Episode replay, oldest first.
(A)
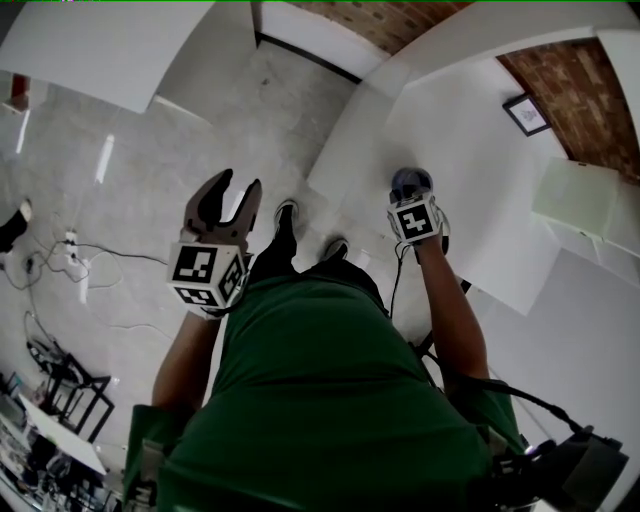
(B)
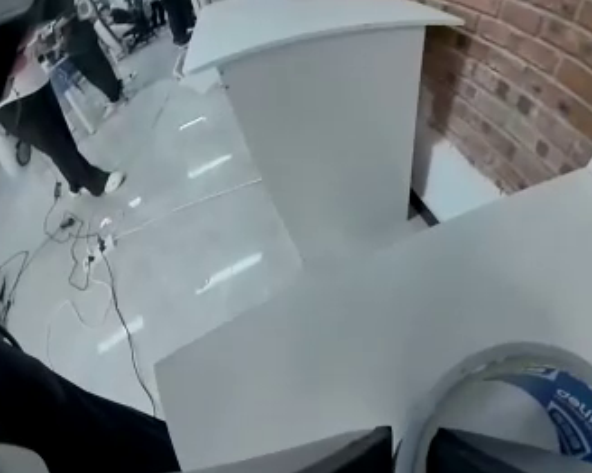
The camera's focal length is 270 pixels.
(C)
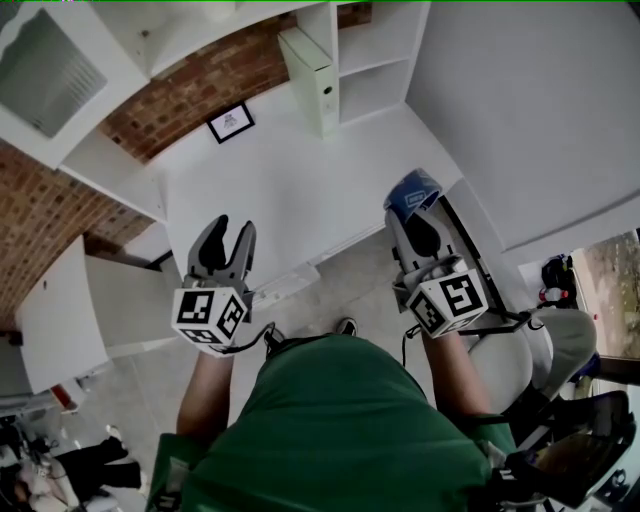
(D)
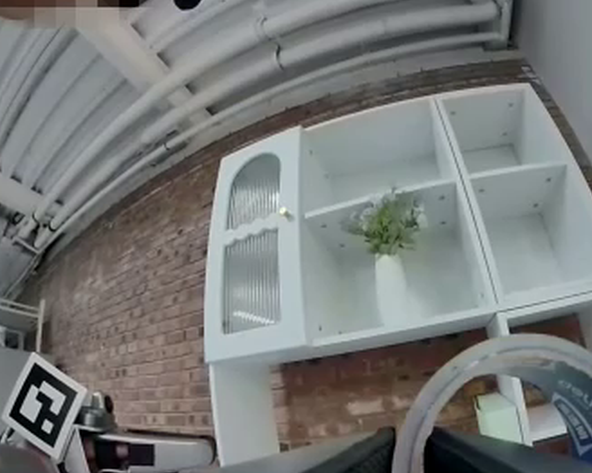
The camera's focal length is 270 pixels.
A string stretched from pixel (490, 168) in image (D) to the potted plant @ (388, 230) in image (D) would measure 52.8 cm.
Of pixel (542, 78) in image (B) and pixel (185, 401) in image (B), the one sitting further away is pixel (542, 78) in image (B).
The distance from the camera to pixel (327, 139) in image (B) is 74.1 cm.
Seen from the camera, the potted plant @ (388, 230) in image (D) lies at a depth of 59.3 cm.
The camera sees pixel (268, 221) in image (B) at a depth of 133.5 cm.
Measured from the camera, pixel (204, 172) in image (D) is 168.0 cm away.
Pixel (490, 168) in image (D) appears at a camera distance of 77.7 cm.
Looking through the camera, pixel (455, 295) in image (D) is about 65.3 cm away.
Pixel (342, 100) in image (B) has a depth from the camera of 66.2 cm.
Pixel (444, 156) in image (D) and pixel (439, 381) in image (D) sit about 72.4 cm from each other.
